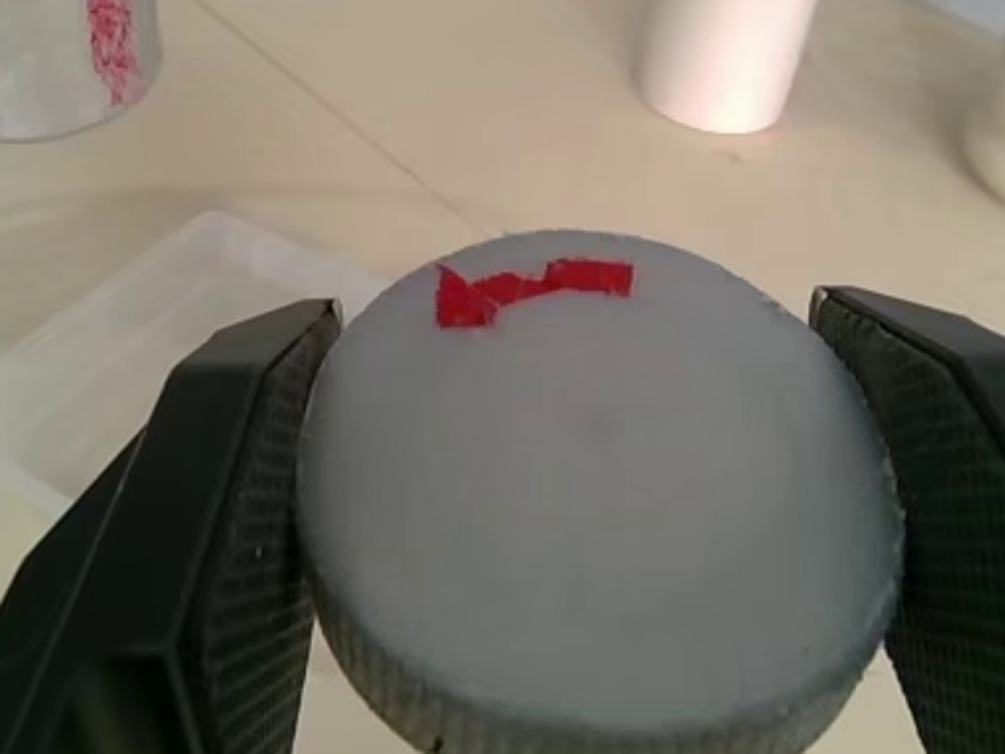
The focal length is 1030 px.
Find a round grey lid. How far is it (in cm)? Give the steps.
Position in the image: (600, 511)
Opposite edges: (302, 522), (899, 522)
Size in the image = 899 - 302 = 597 px
Actual size: about 4.5 cm
Distance = focal length * actual size / size in the image = 1030 * 4.5 / 597 = 7.8 cm
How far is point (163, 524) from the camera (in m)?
0.064
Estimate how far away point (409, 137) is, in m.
0.484
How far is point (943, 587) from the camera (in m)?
0.075
